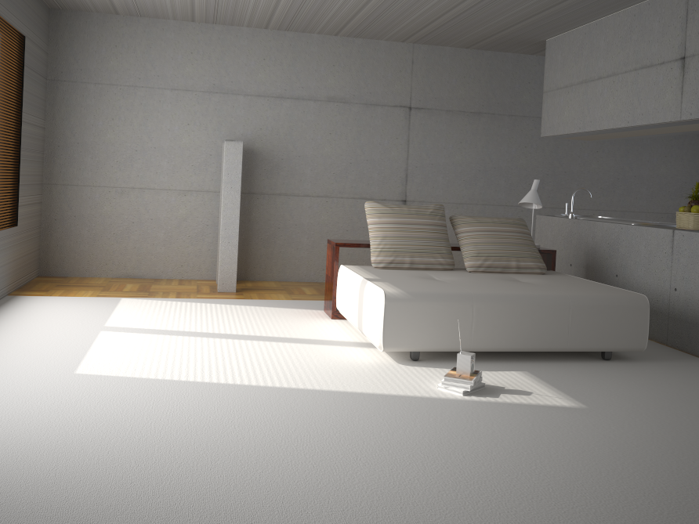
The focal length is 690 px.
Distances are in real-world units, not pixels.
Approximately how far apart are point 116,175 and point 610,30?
577 cm

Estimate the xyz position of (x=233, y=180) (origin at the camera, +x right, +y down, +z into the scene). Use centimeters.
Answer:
(-128, -90, 759)

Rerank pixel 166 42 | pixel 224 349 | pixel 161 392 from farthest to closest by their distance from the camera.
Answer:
1. pixel 166 42
2. pixel 224 349
3. pixel 161 392

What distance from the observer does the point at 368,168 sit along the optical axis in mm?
8868

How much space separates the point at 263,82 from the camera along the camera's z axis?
8458 mm

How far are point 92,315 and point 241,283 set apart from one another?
2485mm

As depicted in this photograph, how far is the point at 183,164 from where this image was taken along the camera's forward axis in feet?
27.5

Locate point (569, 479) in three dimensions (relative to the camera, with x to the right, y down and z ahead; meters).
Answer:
(0.97, 0.96, 3.17)

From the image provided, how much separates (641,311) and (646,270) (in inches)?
46.3

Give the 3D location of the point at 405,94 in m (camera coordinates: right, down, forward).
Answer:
(0.73, -2.18, 8.86)

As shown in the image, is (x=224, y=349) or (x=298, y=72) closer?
(x=224, y=349)

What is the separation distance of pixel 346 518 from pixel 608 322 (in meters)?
3.33

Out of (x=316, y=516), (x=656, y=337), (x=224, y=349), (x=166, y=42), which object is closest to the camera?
(x=316, y=516)

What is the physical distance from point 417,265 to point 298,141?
308cm

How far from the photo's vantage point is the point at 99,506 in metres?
2.69

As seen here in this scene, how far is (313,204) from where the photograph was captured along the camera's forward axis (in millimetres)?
8770

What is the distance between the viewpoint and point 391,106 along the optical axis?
29.0ft

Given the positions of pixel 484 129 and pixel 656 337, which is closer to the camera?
pixel 656 337

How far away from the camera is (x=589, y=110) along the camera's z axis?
732 centimetres

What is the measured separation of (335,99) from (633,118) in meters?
3.65

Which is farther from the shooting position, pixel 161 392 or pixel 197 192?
pixel 197 192

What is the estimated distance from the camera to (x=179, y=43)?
26.9 feet

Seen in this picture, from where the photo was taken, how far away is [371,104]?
8.78m
